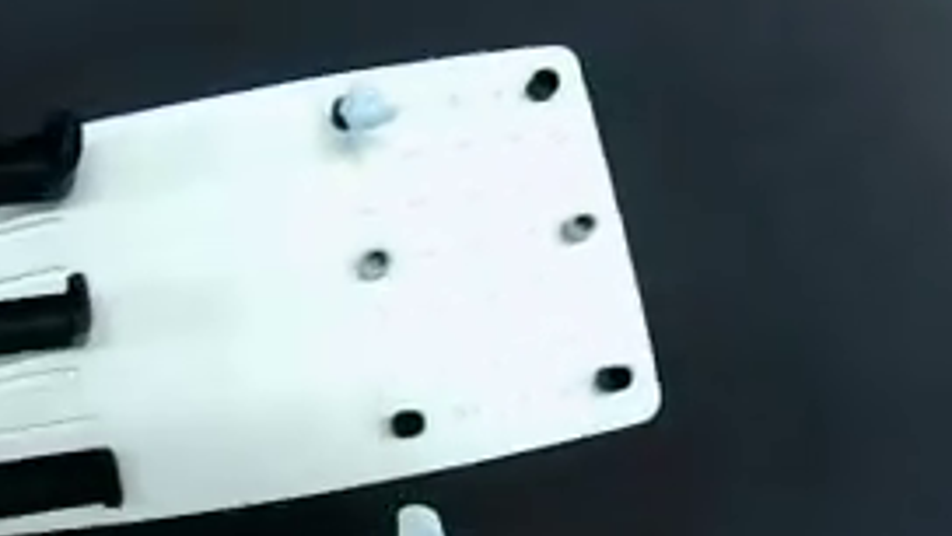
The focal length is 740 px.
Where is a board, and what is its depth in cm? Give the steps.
Location: (470, 331)
Edge pixels: (231, 96), (304, 496)
Size in the image = √((304 − 231)² + (496 − 96)²) = 407 px
Actual size ≈ 15.7 cm
Depth = focal length × actual size / size in the image = 740 × 15.7 / 407 = 28.5 cm
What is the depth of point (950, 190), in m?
0.311
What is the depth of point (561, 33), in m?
0.300
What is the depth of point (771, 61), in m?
0.309
